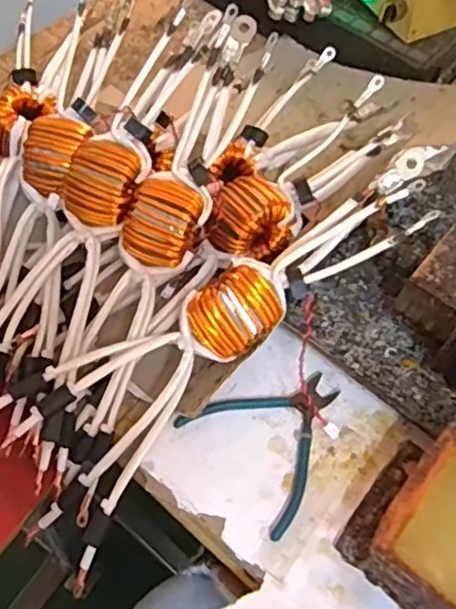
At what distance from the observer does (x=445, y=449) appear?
51.4 cm

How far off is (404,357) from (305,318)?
0.101 m

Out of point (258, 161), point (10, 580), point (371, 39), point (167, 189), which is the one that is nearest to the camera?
point (167, 189)

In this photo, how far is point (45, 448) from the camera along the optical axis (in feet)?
1.867

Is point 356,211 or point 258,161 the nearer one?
point 356,211

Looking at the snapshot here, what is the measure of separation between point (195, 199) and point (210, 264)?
0.067 meters

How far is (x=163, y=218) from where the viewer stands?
56.9 centimetres

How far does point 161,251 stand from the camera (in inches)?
23.16

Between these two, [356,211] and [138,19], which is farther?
[138,19]

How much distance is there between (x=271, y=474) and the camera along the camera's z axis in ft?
1.813

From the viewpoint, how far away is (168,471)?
0.541m

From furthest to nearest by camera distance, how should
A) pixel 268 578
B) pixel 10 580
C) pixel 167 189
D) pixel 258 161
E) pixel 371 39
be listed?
pixel 10 580
pixel 371 39
pixel 258 161
pixel 167 189
pixel 268 578

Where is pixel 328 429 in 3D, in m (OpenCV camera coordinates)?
(0.089, 0.111, 0.575)

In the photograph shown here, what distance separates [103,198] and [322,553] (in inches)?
14.32

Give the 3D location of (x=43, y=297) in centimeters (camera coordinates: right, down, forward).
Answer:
(-17.8, -0.7, 59.8)

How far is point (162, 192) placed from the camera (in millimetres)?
576

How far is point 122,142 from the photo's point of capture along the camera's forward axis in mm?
593

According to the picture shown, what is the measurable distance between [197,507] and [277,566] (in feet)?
0.257

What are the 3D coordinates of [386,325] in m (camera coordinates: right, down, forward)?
(0.157, 0.021, 0.646)

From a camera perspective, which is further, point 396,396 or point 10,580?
point 10,580

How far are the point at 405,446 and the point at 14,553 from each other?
0.700 m

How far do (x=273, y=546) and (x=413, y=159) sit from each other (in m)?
0.374

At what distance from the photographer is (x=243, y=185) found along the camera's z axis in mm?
610
